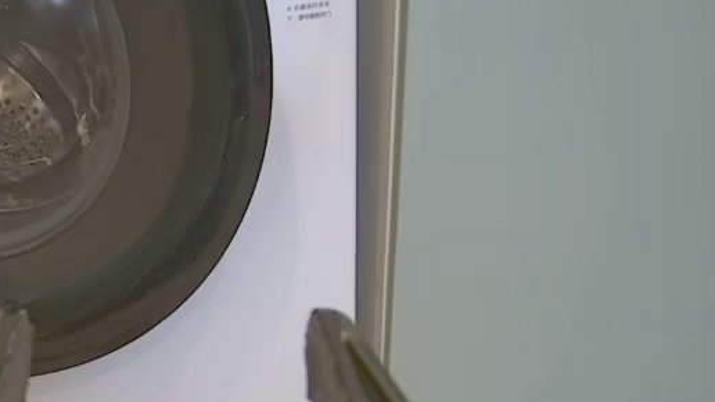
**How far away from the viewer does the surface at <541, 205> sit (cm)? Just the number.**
60.6

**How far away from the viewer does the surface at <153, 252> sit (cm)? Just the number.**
49.7

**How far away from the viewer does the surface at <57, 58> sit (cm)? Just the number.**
46.0

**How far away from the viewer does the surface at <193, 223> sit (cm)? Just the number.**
48.8

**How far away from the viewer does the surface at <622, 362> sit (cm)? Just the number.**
70.5

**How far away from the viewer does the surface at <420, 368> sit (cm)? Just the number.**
66.1

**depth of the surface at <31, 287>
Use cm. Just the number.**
50.4

